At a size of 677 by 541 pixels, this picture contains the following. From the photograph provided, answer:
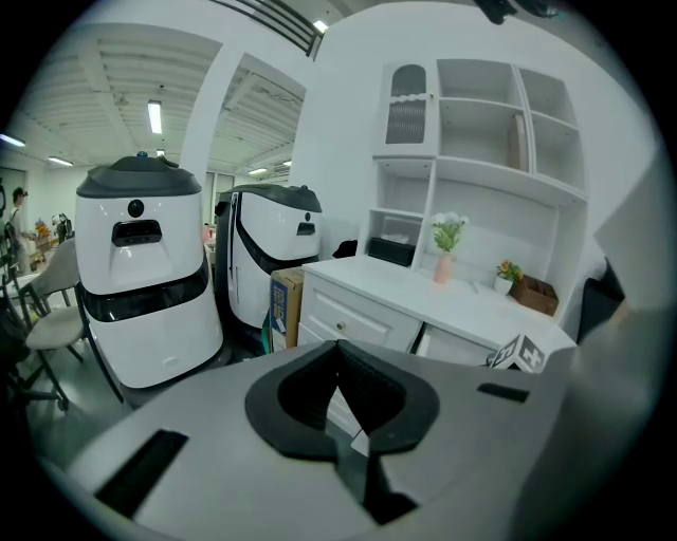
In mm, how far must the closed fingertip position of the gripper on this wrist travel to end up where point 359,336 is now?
370

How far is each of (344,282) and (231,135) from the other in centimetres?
394.5

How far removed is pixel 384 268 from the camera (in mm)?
636

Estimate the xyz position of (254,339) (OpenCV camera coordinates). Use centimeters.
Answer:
(-49.2, 44.1, 85.1)

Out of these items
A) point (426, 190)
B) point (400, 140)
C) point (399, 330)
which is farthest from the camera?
point (426, 190)

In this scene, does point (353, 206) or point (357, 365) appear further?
point (353, 206)

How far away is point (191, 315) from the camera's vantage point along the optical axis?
0.493 metres

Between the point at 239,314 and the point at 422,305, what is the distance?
3.231 ft

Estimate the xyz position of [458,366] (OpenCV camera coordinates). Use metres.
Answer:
(0.062, 0.051, 0.061)

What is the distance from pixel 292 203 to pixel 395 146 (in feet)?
1.886

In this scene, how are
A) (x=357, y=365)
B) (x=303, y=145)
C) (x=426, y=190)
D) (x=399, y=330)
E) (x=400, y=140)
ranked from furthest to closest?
1. (x=303, y=145)
2. (x=426, y=190)
3. (x=400, y=140)
4. (x=399, y=330)
5. (x=357, y=365)

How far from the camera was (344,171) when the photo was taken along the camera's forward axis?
3.440 feet

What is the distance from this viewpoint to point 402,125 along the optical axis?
1.808 ft

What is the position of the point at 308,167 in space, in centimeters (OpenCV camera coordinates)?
(-24.0, -86.6, 124.6)

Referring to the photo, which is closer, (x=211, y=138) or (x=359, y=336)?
(x=359, y=336)

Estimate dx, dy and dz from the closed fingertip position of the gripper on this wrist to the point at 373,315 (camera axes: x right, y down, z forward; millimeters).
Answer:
(92, 76, 296)

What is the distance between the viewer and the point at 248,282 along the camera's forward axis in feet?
2.655

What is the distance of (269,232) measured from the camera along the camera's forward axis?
0.771m

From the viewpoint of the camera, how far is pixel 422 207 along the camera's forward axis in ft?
2.594

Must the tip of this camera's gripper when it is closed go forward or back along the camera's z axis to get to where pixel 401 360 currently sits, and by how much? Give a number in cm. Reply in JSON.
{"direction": "back", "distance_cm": 3.5}

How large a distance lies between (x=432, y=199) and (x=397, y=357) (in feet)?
2.300

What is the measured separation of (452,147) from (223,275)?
1.553 m

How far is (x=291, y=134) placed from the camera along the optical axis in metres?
2.494

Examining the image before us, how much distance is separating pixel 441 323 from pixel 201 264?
2.737 ft

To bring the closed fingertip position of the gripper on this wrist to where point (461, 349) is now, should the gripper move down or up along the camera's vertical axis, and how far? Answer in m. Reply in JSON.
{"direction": "down", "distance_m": 0.139}

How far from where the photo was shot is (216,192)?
3.851 metres

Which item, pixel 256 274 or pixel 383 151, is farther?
pixel 256 274
